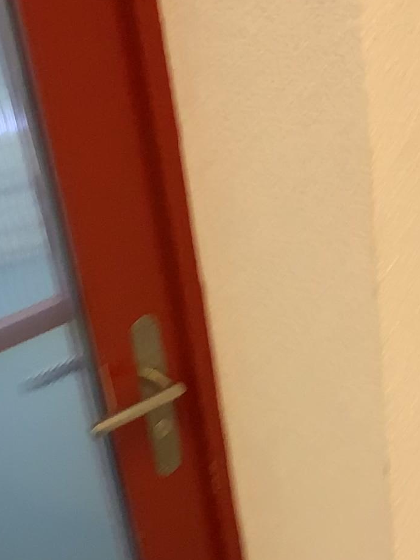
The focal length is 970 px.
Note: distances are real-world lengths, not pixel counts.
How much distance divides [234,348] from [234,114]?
0.30 m

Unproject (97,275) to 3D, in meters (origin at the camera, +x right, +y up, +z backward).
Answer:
(-0.13, 0.01, -1.09)

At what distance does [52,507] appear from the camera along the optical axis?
1222 mm

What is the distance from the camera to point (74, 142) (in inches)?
40.4

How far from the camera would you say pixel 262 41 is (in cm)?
89

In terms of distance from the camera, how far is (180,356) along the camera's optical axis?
1.20 m

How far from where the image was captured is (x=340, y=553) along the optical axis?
1107mm

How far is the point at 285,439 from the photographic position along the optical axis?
1121 millimetres

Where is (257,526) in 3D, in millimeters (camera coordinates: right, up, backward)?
(64, -330, -1287)

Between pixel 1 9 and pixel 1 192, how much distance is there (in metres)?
1.18

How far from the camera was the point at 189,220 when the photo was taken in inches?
44.0

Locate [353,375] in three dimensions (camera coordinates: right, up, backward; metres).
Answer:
(0.14, -0.09, -0.95)

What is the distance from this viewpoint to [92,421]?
1169 mm

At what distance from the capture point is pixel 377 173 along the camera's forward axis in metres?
0.84
